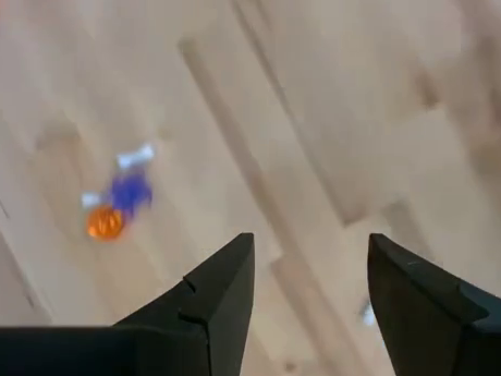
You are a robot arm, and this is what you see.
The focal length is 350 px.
Horizontal alignment with the orange ball @ [106, 219] requires moving which way, left or right?
(A) left (B) right
Answer: A
The orange ball @ [106, 219]: how far in front of the fingers, along the direction the hand points?
(A) 12cm (B) 7cm (C) 4cm
Answer: A
